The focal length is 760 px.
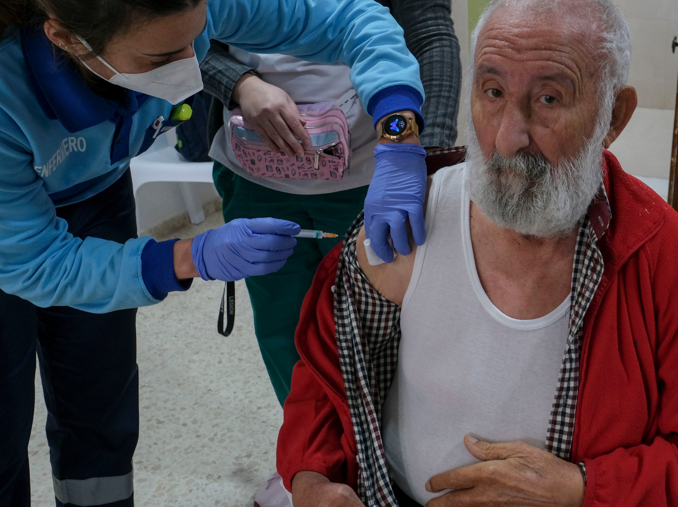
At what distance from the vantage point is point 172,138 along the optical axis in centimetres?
353

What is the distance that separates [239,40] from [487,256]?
24.6 inches

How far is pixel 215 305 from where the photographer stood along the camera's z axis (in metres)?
3.12

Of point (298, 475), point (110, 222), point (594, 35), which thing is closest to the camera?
point (594, 35)

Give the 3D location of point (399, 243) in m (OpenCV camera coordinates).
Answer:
(0.09, -0.02, 1.17)

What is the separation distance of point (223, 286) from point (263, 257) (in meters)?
1.13

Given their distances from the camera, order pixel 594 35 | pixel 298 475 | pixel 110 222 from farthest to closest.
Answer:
pixel 110 222, pixel 298 475, pixel 594 35

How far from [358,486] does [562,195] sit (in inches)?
21.8

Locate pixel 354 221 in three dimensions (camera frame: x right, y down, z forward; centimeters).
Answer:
(3, -6, 139)

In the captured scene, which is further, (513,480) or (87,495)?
(87,495)

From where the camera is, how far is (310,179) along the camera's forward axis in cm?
159

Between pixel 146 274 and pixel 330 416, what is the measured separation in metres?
0.37

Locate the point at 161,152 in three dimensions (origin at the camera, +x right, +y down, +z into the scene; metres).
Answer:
(-0.76, -0.43, 3.26)

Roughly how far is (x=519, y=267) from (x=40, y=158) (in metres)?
0.74

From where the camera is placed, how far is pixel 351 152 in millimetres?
1605

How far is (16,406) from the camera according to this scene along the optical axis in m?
1.35

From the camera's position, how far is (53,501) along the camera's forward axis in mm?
2115

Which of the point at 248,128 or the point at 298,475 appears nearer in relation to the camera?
the point at 298,475

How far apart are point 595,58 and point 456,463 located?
2.04 feet

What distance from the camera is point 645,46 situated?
5.23 metres

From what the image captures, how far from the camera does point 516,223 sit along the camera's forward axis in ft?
3.57

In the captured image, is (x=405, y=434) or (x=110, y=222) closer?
(x=405, y=434)

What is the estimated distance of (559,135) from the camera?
1.05 meters
